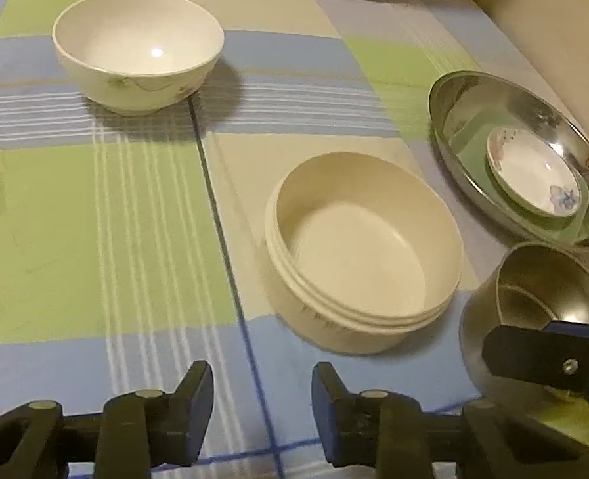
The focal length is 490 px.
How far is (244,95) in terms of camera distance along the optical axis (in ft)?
1.27

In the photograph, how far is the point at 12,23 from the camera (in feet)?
1.24

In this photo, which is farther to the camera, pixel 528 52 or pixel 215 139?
pixel 528 52

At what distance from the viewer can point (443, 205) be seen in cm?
29.3

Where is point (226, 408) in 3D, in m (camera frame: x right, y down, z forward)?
(-0.035, 0.088, 0.245)

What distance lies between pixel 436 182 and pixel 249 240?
169mm

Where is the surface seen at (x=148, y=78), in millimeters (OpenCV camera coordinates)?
(-91, -102, 288)

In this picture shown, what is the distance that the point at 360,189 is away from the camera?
32.5 centimetres

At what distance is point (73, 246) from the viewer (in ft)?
0.90

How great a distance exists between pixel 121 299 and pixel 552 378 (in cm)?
22.2

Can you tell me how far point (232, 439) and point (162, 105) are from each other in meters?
0.23

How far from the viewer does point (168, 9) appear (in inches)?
13.95

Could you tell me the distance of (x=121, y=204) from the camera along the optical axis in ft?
0.98

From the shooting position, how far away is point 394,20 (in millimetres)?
537

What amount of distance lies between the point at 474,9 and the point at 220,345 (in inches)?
24.82

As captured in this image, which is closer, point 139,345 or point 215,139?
point 139,345

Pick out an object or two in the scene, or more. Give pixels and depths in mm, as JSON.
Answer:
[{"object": "white floral bowl", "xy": [139, 57], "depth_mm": 355}, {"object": "small floral dish", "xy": [536, 168], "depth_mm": 419}, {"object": "steel bowl", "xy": [540, 309], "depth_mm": 326}]

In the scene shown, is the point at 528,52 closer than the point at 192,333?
No
